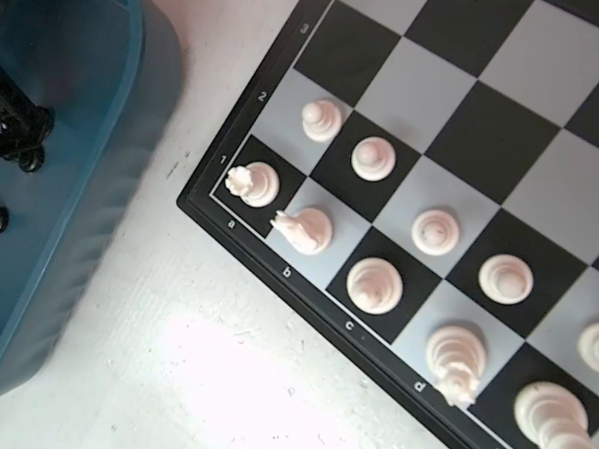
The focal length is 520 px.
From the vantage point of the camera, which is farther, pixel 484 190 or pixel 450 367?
pixel 484 190

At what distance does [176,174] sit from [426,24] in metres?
0.129

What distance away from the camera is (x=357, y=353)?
8.72 inches

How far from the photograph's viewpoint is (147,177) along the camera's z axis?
0.261 meters

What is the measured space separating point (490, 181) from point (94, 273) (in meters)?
0.196

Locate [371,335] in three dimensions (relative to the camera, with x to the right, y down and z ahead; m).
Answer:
(0.025, 0.041, 0.220)

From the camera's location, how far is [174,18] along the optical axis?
25.7cm

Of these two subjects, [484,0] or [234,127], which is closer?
[484,0]

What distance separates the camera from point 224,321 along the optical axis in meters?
0.252

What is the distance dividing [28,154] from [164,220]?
0.091 metres

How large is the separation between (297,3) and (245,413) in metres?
0.178

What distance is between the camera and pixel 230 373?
0.828ft

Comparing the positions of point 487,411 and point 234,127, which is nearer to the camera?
point 487,411

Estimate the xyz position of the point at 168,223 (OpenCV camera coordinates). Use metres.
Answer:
(-0.069, 0.000, 0.259)

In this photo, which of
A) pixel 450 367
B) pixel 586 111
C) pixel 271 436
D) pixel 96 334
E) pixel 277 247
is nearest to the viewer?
pixel 450 367

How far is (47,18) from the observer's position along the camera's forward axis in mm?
273

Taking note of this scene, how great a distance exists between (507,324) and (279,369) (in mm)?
95

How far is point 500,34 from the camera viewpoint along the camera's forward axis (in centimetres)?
20.8

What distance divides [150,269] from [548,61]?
190 millimetres

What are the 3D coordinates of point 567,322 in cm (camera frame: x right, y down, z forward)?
(8.8, 3.1, 20.4)

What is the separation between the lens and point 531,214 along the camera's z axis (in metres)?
0.206

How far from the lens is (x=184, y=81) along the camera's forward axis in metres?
0.255

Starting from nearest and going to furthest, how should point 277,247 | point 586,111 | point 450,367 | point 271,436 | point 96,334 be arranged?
point 450,367 < point 586,111 < point 277,247 < point 271,436 < point 96,334
